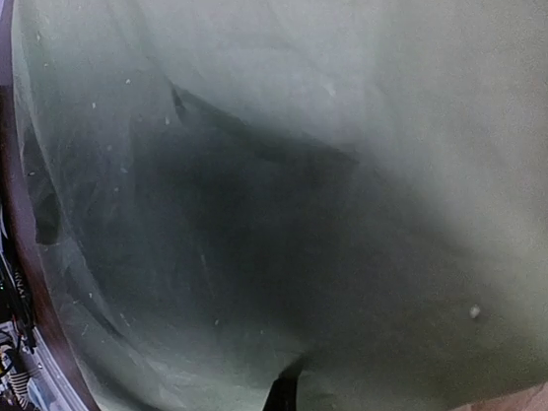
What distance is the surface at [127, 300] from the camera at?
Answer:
It's 134 mm away.
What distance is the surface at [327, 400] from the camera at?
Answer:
It's 83 mm away.
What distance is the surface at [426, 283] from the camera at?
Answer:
It's 66 mm away.
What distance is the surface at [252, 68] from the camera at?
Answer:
It's 80 mm away.
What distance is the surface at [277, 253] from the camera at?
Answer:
It's 85 mm away.
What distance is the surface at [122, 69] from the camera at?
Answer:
It's 113 mm away.
